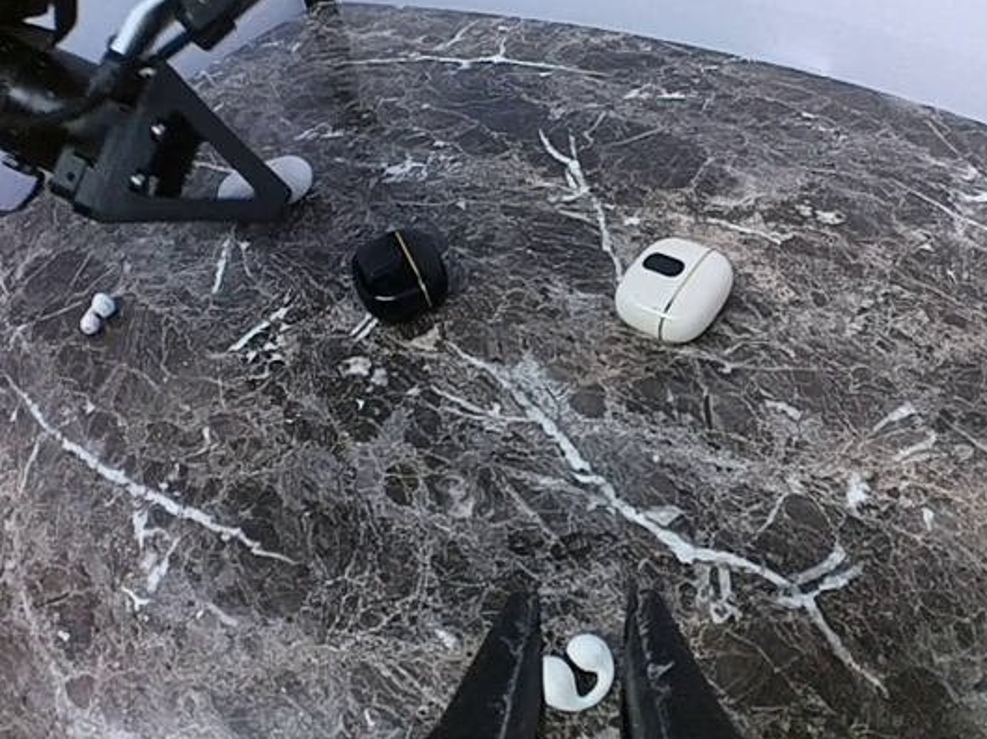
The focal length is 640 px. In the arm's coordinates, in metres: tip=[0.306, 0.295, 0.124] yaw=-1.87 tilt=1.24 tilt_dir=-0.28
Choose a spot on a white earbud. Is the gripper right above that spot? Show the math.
White earbud: pixel (586, 650)
Where the gripper would land: (607, 714)
Error right in the image ≈ -0.006 m
Error up in the image ≈ 0.021 m
Image right, in the arm's axes = (cos(yaw), sin(yaw)) = (cos(-1.87), sin(-1.87)) = (-0.295, -0.956)
Image up, in the arm's axes = (-sin(yaw), cos(yaw)) = (0.956, -0.295)
Move = error right × image right + error up × image up = -0.006 × (-0.295, -0.956) + 0.021 × (0.956, -0.295) = (0.022, 0.000) m
Goal = tip + move = (0.306, 0.295) + (0.022, 0.000) = (0.328, 0.295) m
Length of the move = √(0.022² + 0.000²) = 0.022 m
Lined up (within 0.02 m)? 0.022 ≥ 0.02, so no
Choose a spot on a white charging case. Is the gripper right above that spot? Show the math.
White charging case: pixel (674, 290)
Where the gripper would land: (607, 714)
Error right in the image ≈ 0.033 m
Error up in the image ≈ 0.164 m
Image right, in the arm's axes = (cos(yaw), sin(yaw)) = (cos(-1.87), sin(-1.87)) = (-0.295, -0.956)
Image up, in the arm's axes = (-sin(yaw), cos(yaw)) = (0.956, -0.295)
Move = error right × image right + error up × image up = 0.033 × (-0.295, -0.956) + 0.164 × (0.956, -0.295) = (0.147, -0.080) m
Goal = tip + move = (0.306, 0.295) + (0.147, -0.080) = (0.453, 0.215) m
Length of the move = √(0.147² + (-0.080)²) = 0.167 m
Lined up (within 0.02 m)? 0.167 ≥ 0.02, so no
